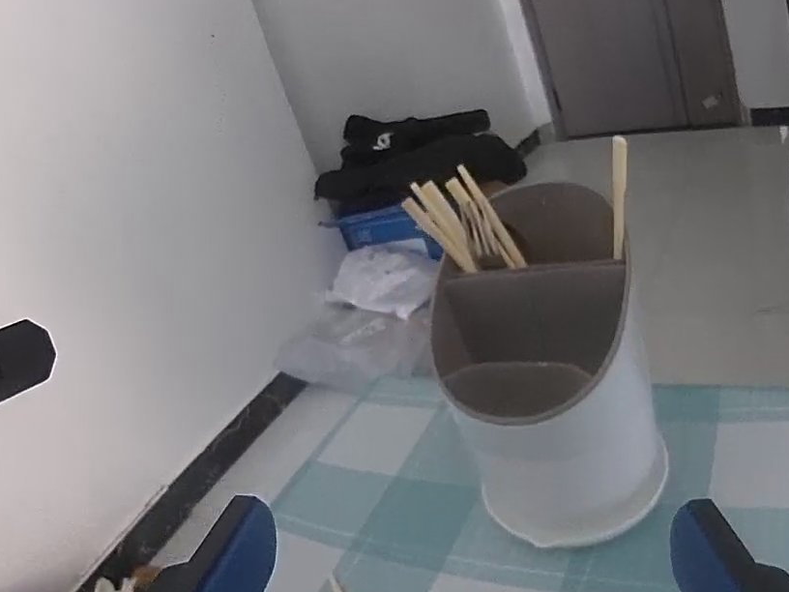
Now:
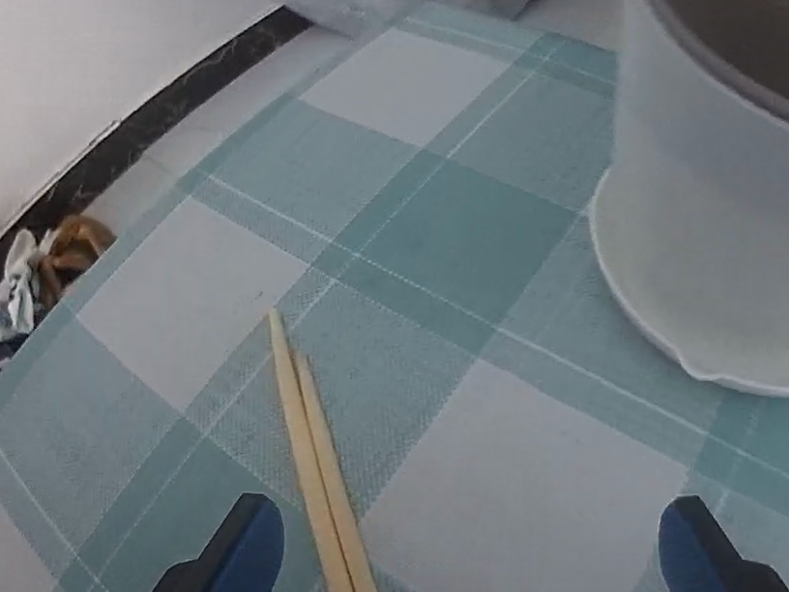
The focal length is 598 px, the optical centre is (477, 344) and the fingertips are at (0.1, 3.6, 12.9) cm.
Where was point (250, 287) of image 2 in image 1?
[314, 567]
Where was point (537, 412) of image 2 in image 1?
[472, 589]
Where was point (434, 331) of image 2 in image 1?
[415, 566]
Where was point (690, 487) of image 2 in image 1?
out of view
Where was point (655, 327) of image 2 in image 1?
[519, 530]
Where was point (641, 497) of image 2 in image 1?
out of view
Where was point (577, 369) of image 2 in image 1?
[489, 564]
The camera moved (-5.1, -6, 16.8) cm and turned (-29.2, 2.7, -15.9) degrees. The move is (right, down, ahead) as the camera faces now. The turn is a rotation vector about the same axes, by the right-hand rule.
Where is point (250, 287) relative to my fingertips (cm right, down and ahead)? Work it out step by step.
Match in image 1: (314, 567)
Lens distortion: too large to triangulate
Depth ~ 20.4 cm
Right of the camera ~ -8.2 cm
Down from the camera ~ -2.0 cm
Offset = (right, down, depth) - fingertips = (-8.2, -2.0, 20.4) - (0.1, 3.6, 12.9) = (-8.3, -5.6, 7.5) cm
Between the fingers? no
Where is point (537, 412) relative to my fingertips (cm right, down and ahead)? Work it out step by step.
Match in image 1: (472, 589)
Lens distortion: too large to triangulate
Depth ~ 17.6 cm
Right of the camera = (x - centre x) * depth / focal length = (537 - 477) * 17.6 / 598 = 1.8 cm
Down from the camera = (y - centre y) * depth / focal length = (412 - 344) * 17.6 / 598 = 2.0 cm
Offset = (right, down, depth) - fingertips = (1.8, 2.0, 17.6) - (0.1, 3.6, 12.9) = (1.7, -1.6, 4.7) cm
Between the fingers? no
